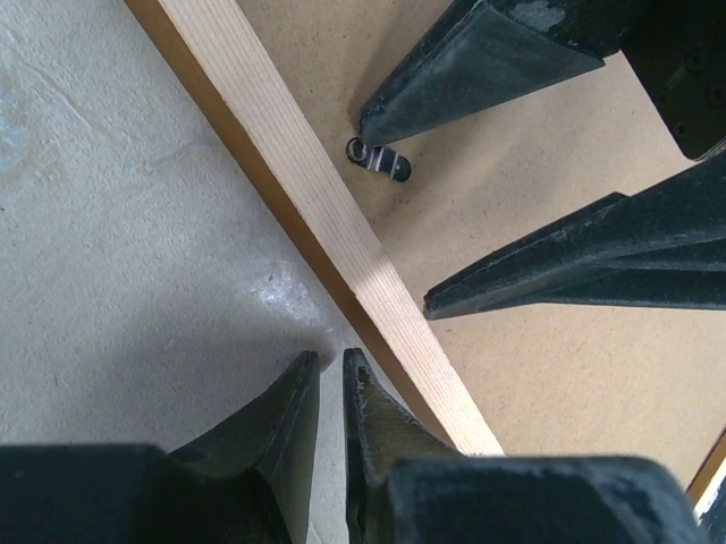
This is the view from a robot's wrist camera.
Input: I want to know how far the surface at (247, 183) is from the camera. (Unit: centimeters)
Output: 13.3 cm
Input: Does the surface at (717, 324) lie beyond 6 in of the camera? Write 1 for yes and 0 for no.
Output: 1
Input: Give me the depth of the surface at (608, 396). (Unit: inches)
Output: 9.0 in
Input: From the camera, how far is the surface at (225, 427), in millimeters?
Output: 85 mm
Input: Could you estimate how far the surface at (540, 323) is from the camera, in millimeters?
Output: 193 mm
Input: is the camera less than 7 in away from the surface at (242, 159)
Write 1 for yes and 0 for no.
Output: 1
